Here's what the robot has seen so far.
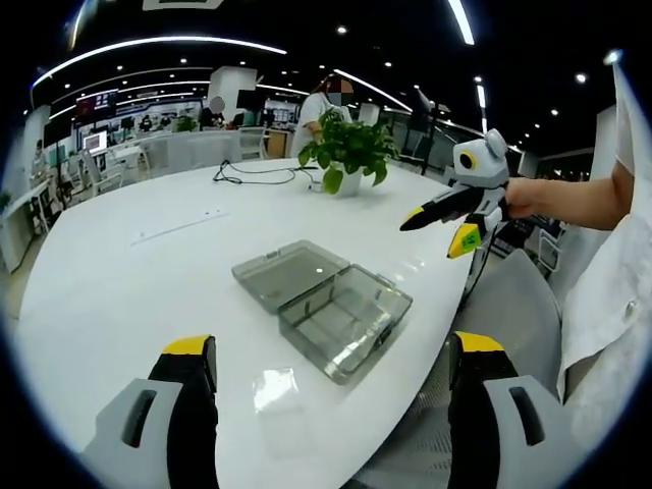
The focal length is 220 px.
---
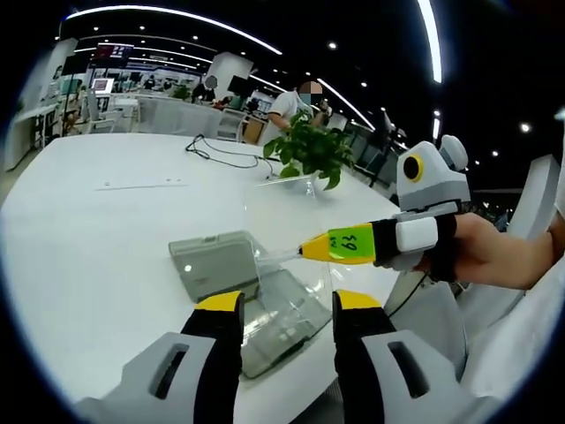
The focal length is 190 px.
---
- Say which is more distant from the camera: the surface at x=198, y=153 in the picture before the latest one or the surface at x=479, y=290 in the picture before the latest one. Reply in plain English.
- The more distant is the surface at x=198, y=153 in the picture before the latest one.
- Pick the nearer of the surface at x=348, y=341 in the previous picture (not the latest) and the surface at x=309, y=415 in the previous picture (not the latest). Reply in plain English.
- That would be the surface at x=309, y=415 in the previous picture (not the latest).
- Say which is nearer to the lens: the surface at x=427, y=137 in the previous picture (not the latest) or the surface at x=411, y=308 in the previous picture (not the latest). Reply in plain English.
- The surface at x=411, y=308 in the previous picture (not the latest), I think.
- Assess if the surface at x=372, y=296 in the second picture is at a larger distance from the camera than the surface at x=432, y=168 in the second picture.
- Yes.
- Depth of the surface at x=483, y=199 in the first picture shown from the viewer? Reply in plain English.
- I'd say 21.5 centimetres.
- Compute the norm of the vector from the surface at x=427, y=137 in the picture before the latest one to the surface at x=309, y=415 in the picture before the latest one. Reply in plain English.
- Close to 233.1 centimetres.
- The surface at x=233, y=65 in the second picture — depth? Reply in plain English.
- I'd say 390.8 centimetres.
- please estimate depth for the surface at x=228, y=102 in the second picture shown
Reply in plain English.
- The surface at x=228, y=102 in the second picture shown sits about 316.2 centimetres away.
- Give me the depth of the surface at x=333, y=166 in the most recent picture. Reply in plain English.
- I'd estimate 63.4 centimetres.
